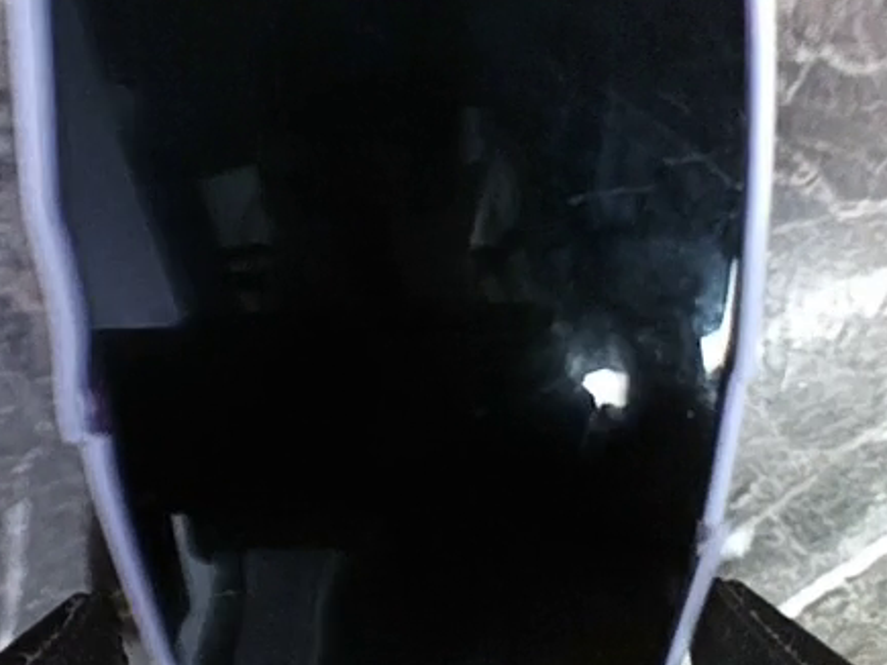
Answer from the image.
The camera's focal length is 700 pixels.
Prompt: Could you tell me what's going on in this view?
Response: A large, glossy black object with a pale lavender rim fills most of the view, seen very close up. It is in front of a grey, marble-like surface with pale veins, and dark gripper tips peek in at the bottom corners.

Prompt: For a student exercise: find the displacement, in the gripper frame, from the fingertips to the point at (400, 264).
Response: 0.2 cm left, 5.6 cm up and 0.8 cm forward from the fingertips.

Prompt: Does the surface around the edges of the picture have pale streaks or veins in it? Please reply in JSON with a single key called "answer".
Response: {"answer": "yes"}

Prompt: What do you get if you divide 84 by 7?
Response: Dividing 84 by 7 gives 12.

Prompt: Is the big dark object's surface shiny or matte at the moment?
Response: It is shiny, with bright reflections showing on it.

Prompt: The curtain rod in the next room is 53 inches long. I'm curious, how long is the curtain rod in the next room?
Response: The curtain rod in the next room is 53 inches long.

